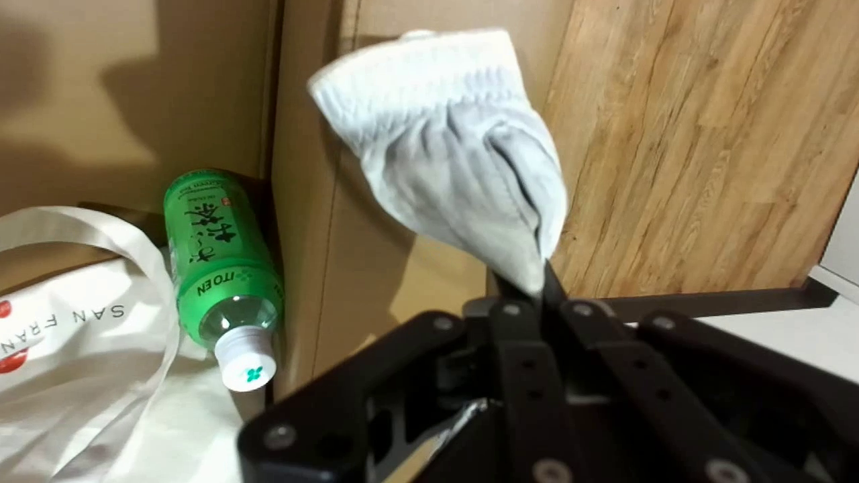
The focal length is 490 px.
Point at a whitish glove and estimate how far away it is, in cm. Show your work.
Location: (421, 99)
Edge pixels: (378, 201), (547, 130)
Size in the image = √((547 − 378)² + (201 − 130)²) = 183 px
Physical size ≈ 5.9 cm
Depth = focal length × physical size ÷ size in the image = 490 × 5.9 ÷ 183 = 15.8 cm
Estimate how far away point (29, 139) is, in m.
0.357
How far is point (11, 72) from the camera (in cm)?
33.6
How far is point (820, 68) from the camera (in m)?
1.351
